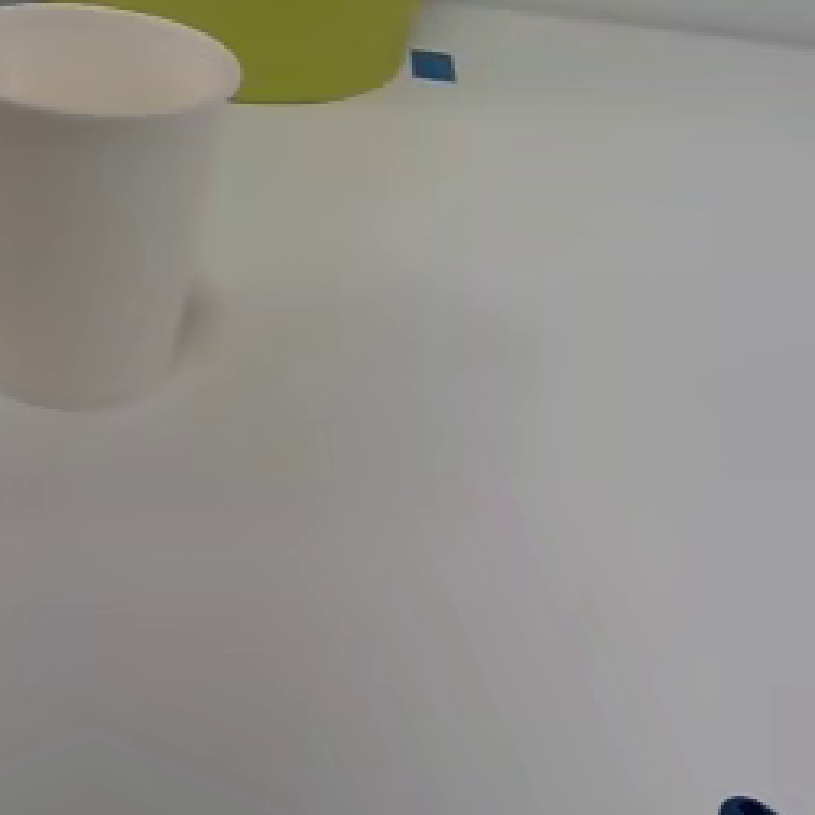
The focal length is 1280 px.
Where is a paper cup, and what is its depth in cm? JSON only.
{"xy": [86, 176], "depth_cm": 27.5}
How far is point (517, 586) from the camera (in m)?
0.289
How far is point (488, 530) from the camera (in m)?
0.304
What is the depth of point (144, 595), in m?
0.273
